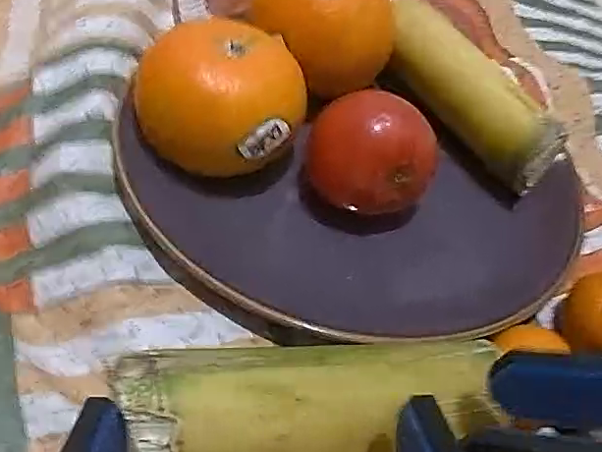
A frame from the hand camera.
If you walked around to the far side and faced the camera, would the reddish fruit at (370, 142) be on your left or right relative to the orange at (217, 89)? Left
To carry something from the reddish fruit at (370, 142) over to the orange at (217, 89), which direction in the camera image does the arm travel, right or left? Left
